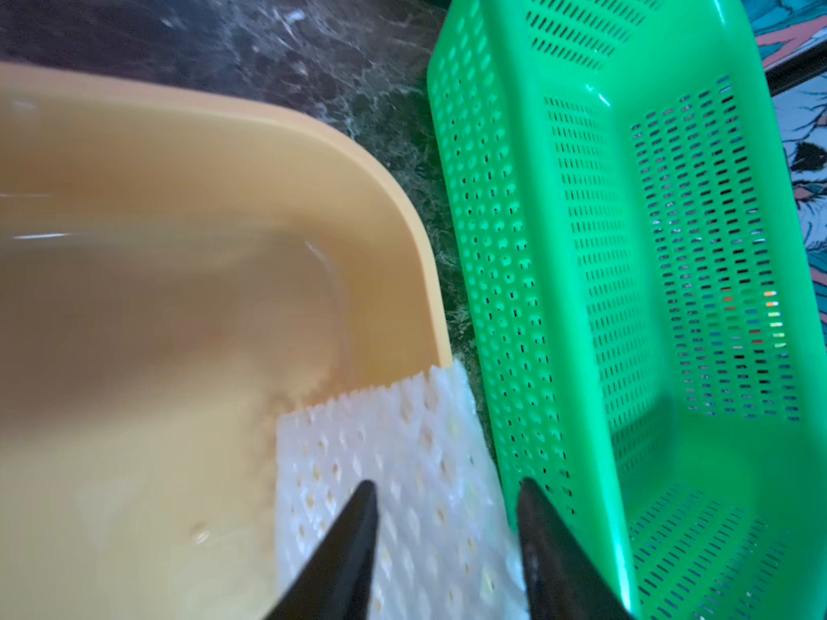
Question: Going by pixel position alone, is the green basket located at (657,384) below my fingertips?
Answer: no

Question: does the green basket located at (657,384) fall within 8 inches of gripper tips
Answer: no

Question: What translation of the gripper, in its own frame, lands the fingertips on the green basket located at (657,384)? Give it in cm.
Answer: 18.5 centimetres right, then 10.8 centimetres down, then 17.5 centimetres forward

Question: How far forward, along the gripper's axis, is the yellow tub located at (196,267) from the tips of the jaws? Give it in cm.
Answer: 6.4 centimetres

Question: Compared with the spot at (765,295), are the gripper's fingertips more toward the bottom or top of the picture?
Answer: bottom

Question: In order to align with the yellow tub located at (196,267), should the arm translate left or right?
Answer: left

